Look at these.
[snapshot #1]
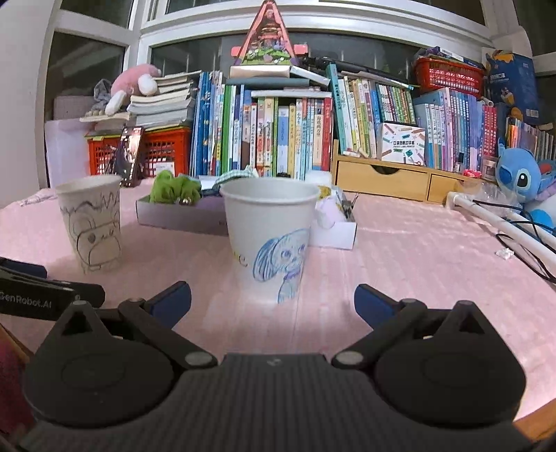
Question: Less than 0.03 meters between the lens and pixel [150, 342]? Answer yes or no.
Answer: No

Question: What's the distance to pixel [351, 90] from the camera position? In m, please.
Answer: Roughly 0.596 meters from the viewpoint.

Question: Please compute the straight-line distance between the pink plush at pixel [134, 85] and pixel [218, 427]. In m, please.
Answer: It's about 0.796 meters.

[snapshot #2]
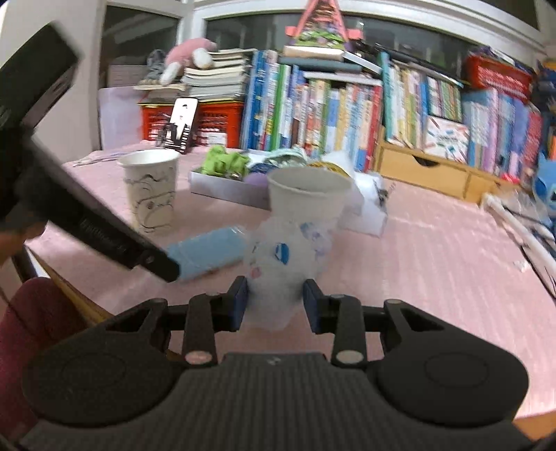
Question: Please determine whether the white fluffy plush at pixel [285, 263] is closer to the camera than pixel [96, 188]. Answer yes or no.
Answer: Yes

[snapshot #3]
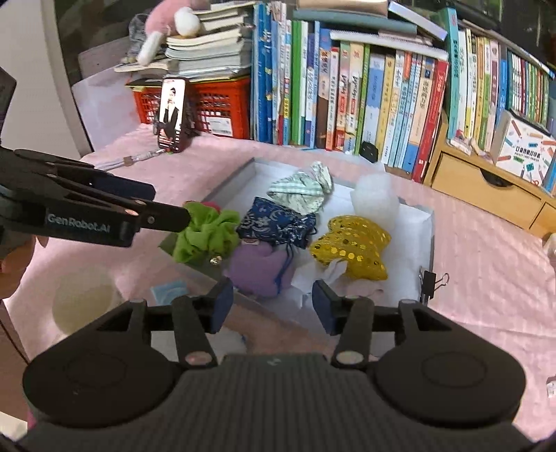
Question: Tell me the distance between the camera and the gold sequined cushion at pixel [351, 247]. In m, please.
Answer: Approximately 0.243 meters.

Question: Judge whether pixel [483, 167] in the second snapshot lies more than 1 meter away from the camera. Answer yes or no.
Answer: No

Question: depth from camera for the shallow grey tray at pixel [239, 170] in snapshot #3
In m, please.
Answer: Roughly 0.397 meters from the viewpoint.

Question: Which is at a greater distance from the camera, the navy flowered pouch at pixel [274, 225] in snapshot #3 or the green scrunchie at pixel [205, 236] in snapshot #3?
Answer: It would be the navy flowered pouch.

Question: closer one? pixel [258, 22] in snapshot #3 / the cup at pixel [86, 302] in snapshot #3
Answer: The nearer one is the cup at pixel [86, 302] in snapshot #3.

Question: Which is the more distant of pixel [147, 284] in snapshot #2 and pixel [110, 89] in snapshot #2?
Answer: Pixel [110, 89] in snapshot #2 lies farther out.

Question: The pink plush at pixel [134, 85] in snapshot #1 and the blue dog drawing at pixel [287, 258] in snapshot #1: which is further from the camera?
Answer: The pink plush is the more distant one.

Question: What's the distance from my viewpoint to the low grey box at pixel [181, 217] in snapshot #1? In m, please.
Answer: I'd estimate 0.322 meters.

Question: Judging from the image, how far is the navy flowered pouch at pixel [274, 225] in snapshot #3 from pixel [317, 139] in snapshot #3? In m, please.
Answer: Looks like 0.282 meters.

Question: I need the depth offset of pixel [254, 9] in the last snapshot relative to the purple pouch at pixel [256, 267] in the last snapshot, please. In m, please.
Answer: About 0.082 meters further away.

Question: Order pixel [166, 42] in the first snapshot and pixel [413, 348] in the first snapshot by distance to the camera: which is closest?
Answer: Pixel [413, 348] in the first snapshot is closer to the camera.

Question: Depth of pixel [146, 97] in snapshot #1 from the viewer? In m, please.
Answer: Roughly 0.576 meters.

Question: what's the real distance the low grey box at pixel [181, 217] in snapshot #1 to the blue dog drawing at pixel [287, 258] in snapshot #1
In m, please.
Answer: About 0.190 meters apart.

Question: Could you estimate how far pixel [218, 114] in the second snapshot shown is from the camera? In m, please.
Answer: Somewhere near 0.663 meters.

